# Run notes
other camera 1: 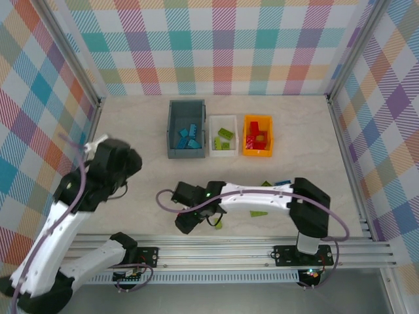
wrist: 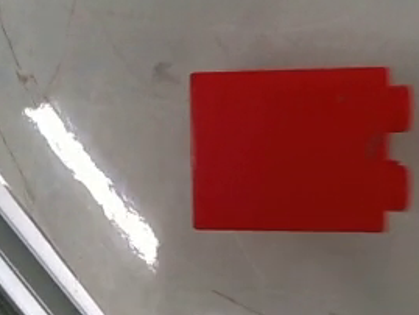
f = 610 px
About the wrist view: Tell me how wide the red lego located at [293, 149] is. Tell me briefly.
The real-world width of the red lego located at [293, 149] is close to 3.8 cm.
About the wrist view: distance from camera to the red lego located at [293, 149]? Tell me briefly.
The red lego located at [293, 149] has a depth from the camera of 11.8 cm.
